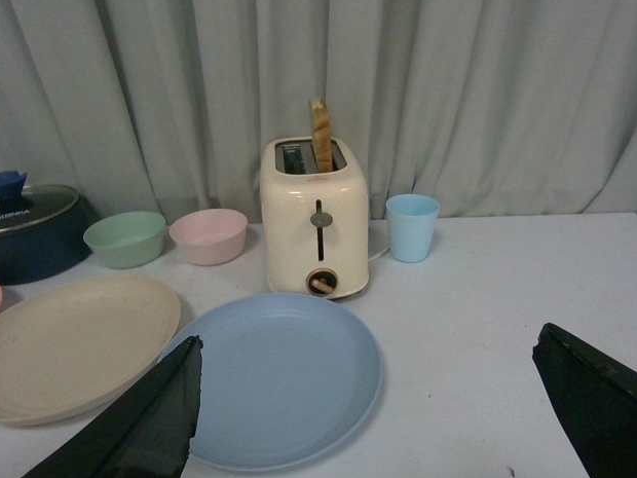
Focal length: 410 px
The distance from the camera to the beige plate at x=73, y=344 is 18.7 in.
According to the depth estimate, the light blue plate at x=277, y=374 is 16.8 in from the camera.
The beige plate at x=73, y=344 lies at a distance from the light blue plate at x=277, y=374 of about 9.9 in.
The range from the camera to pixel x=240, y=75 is 22.8 in.
